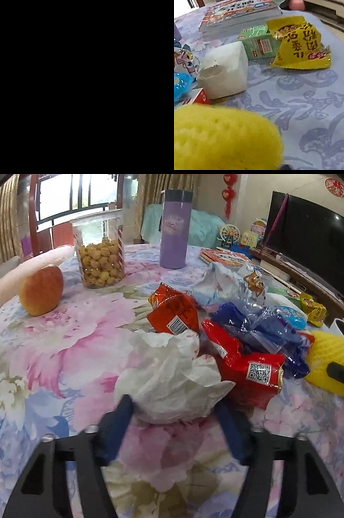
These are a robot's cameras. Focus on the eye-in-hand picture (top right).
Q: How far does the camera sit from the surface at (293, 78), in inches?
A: 7.4 in
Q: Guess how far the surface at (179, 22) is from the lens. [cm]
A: 52.8 cm
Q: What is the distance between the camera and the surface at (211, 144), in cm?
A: 8.6 cm
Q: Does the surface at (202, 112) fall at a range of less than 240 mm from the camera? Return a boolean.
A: True
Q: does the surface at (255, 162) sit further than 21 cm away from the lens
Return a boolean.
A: False
